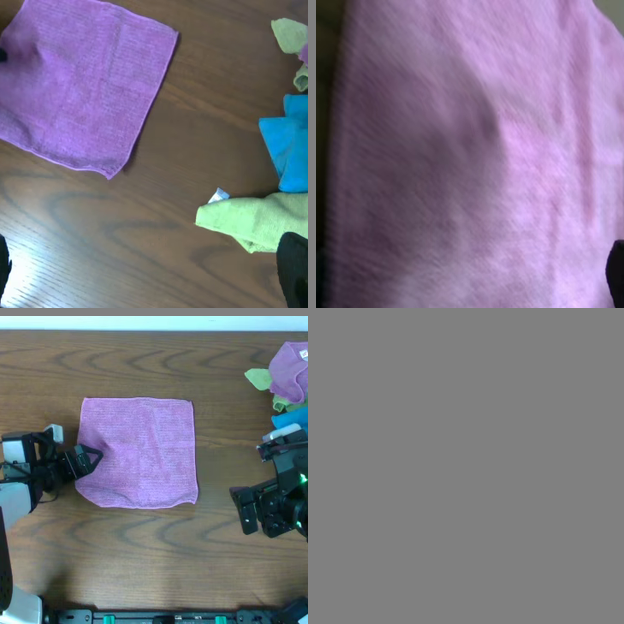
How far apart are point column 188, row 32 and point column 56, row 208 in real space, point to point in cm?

37.6 cm

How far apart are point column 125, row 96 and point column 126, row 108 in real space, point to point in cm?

2.1 cm

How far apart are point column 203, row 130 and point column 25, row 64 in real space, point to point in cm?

32.3 cm

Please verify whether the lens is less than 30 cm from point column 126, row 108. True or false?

false

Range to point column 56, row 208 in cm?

41.7 cm

